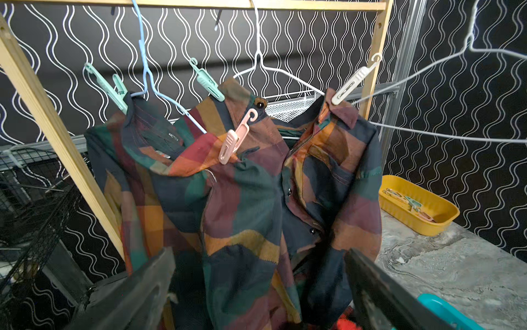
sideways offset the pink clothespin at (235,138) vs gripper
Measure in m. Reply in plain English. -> Lining my fingers up with the pink clothespin at (235,138) takes a sideways move of 0.026 meters left.
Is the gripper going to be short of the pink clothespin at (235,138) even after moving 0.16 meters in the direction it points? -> no
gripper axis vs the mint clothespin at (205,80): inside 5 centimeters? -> no
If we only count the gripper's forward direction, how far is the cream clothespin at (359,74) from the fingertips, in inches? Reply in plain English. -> The remaining forward travel before the fingers are even with the cream clothespin at (359,74) is 8.2 inches.
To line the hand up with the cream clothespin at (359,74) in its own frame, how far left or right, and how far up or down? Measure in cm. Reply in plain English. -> To center the cream clothespin at (359,74) on the tool axis, the gripper moves 13.6 centimeters right and 6.7 centimeters up.
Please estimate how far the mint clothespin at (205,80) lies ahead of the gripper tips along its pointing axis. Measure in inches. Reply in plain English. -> To be level with the mint clothespin at (205,80), the gripper must still advance 10.0 inches.
